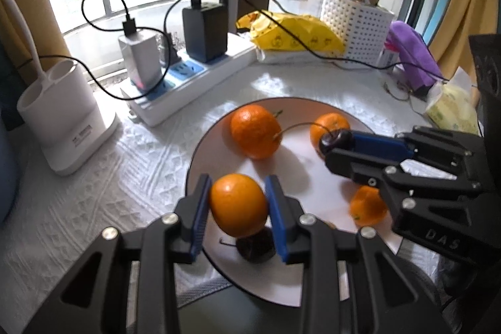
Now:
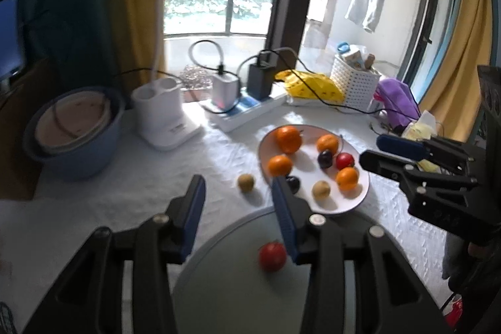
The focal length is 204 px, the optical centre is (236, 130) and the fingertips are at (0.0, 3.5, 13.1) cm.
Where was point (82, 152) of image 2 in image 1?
out of view
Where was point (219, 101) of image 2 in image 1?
[136, 78]
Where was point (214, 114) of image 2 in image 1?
[131, 101]
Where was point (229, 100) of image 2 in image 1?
[150, 73]
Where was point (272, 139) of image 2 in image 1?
[224, 134]
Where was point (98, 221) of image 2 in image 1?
[18, 283]
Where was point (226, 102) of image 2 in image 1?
[145, 77]
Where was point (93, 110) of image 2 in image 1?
out of view
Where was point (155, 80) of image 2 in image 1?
[45, 70]
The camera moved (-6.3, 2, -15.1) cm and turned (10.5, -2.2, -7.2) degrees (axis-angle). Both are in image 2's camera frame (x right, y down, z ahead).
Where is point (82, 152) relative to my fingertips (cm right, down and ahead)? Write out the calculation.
Match in image 1: out of view, so can't triangulate
Depth by eye ≈ 18.3 cm
Right of the camera ≈ -17.7 cm
Down from the camera ≈ 2.4 cm
From the fingertips = (right, down, depth) - fingertips = (-17.7, 2.4, 18.3) - (0.0, 3.5, 13.1) = (-17.7, -1.1, 5.2) cm
Between the fingers? no
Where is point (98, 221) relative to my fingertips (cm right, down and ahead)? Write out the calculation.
Match in image 1: (18, 283)
Lens distortion: too large to triangulate
Depth by eye ≈ 18.9 cm
Right of the camera ≈ -17.0 cm
Down from the camera ≈ 11.1 cm
From the fingertips = (right, down, depth) - fingertips = (-17.0, 11.1, 18.9) - (0.0, 3.5, 13.1) = (-17.0, 7.6, 5.8) cm
Between the fingers? no
